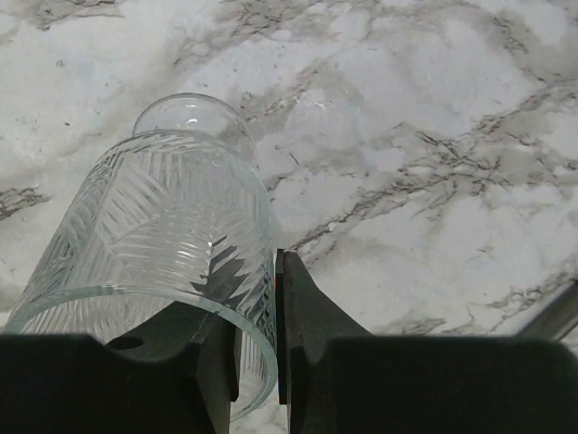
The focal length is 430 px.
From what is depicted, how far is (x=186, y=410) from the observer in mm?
61

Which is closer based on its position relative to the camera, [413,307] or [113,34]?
[113,34]

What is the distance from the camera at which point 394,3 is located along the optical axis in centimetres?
29.5

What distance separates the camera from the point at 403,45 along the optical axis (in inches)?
11.91

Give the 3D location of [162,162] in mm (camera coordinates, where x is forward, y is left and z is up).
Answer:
(124, 37, 16)

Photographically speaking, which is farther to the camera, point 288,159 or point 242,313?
point 288,159

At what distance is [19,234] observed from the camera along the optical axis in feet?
0.85

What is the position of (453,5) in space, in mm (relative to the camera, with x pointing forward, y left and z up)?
(307, -120, 154)

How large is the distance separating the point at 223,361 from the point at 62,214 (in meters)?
0.22

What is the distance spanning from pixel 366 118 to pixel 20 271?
0.25m

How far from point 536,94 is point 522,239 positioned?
119mm

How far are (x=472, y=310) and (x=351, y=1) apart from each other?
0.856 feet

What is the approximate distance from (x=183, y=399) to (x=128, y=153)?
0.286 ft

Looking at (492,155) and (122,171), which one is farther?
(492,155)

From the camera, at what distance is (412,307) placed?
34.3cm

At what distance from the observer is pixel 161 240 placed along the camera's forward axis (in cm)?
10.5

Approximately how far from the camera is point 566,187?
0.36 m

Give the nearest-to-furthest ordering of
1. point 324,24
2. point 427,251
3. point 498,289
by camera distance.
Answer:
point 324,24, point 427,251, point 498,289

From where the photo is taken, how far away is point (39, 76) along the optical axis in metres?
0.25

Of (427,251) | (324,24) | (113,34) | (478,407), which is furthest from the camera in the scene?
(427,251)

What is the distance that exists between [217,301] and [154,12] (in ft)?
0.74

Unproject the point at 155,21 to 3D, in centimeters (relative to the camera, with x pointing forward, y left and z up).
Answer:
(25.8, 8.3, 12.1)

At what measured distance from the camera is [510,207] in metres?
0.35
